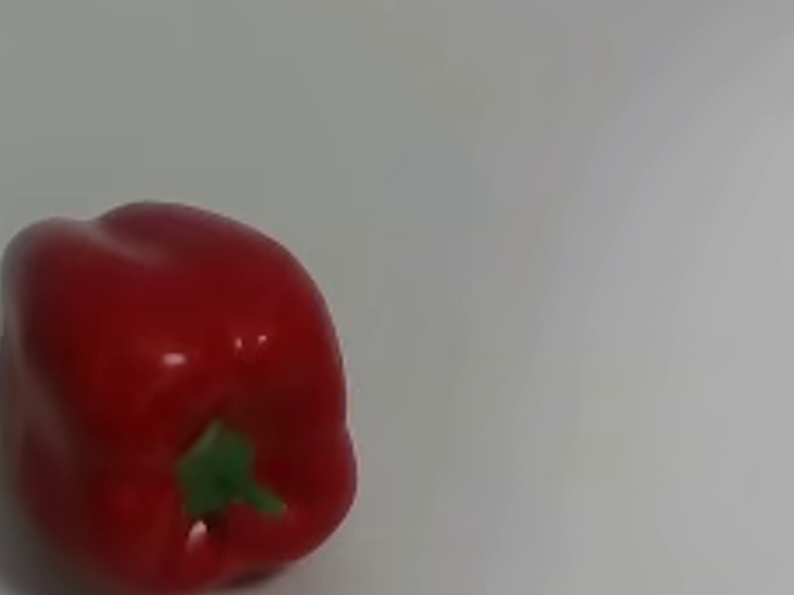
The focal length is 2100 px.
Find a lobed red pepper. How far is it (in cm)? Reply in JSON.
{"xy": [169, 376], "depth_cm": 41.4}
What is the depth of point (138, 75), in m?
0.562
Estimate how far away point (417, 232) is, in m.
0.530
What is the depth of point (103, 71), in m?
0.562
